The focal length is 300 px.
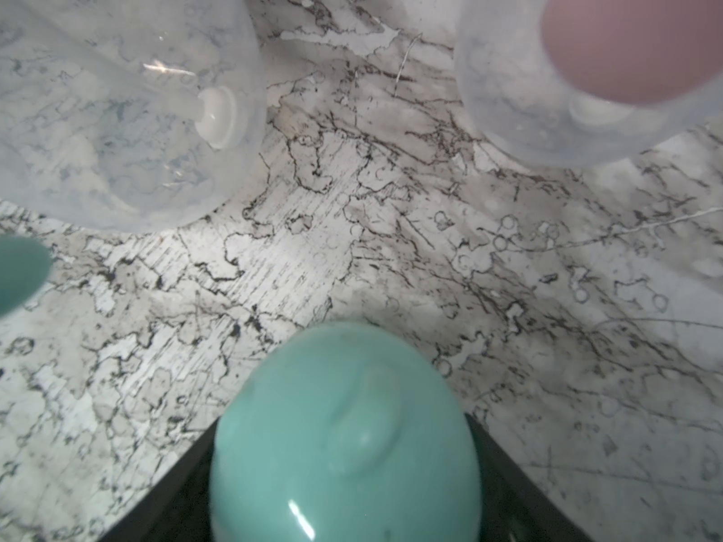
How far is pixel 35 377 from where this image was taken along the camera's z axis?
95 mm

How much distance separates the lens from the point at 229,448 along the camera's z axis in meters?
0.066

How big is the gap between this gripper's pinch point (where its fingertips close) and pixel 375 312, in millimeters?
38

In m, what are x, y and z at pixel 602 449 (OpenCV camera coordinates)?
(0.080, 0.056, 0.108)

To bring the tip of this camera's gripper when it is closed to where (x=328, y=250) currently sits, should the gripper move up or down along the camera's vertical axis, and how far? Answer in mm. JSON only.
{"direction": "up", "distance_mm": 55}

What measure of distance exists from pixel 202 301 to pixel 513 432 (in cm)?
11.4

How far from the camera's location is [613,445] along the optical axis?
0.108m

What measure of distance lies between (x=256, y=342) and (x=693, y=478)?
152 millimetres

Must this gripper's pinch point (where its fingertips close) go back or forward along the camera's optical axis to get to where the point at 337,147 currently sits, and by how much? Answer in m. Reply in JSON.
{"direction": "forward", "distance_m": 0.020}

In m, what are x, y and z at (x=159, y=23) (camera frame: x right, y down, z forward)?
(-0.083, -0.095, 0.118)

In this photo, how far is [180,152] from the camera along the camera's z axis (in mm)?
110

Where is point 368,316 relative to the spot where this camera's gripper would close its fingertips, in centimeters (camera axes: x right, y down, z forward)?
(0.7, -3.3, 1.1)

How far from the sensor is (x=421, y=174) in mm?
117

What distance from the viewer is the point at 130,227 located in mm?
105

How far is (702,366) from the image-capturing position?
0.115 metres

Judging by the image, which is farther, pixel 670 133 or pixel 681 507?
pixel 670 133

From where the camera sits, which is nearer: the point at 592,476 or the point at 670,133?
the point at 592,476

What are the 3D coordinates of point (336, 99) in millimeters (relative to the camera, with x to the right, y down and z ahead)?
(-10, -64, 119)

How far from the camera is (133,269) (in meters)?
0.103

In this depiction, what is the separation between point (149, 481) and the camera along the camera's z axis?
0.094m

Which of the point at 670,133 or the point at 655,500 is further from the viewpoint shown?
the point at 670,133

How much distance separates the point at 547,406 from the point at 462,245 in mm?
58

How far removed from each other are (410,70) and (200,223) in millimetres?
101

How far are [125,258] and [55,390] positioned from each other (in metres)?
0.045

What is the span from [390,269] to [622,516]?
0.105 m
